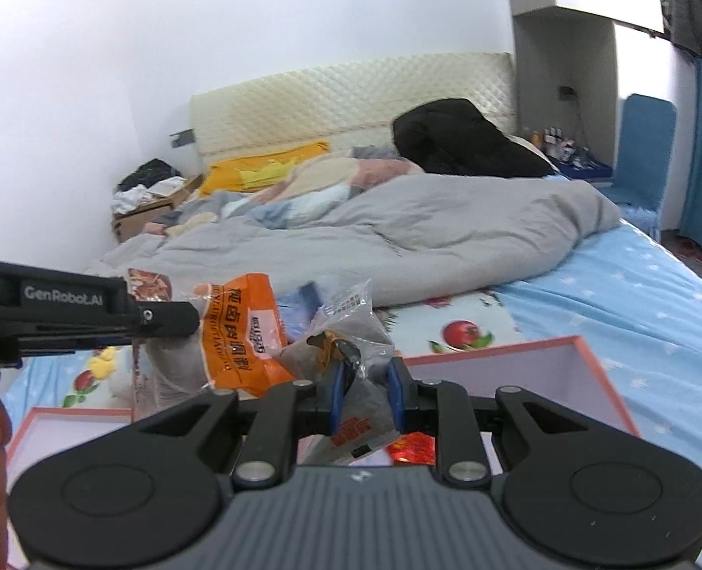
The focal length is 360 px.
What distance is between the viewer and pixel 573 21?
1.208 meters

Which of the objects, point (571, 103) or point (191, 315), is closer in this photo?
point (191, 315)

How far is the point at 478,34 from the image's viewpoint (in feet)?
5.176

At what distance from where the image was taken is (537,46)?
1.501m

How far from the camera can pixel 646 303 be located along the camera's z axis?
0.548 meters

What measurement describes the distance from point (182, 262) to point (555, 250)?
33.85 inches

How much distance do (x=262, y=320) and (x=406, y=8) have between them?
204.2 centimetres

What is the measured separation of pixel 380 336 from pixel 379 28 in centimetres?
203.4

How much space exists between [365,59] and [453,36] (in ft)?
1.699

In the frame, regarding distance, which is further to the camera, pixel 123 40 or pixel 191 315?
pixel 123 40

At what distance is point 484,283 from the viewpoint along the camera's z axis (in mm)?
675

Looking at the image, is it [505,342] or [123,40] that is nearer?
[505,342]

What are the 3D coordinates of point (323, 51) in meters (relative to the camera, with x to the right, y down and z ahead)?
(-0.159, -1.269, 1.679)

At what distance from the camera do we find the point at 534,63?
156.3cm

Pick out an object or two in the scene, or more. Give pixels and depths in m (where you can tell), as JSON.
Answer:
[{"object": "bedsheet", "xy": [650, 310], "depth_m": 0.525}, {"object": "pink-rimmed box", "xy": [528, 354], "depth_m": 0.400}, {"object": "clear grey-filled bag", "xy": [362, 345]}]

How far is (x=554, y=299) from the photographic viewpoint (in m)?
0.614

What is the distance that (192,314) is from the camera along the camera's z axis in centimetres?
17.9

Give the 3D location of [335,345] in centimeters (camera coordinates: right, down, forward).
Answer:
(-0.6, 2.3, 13.9)
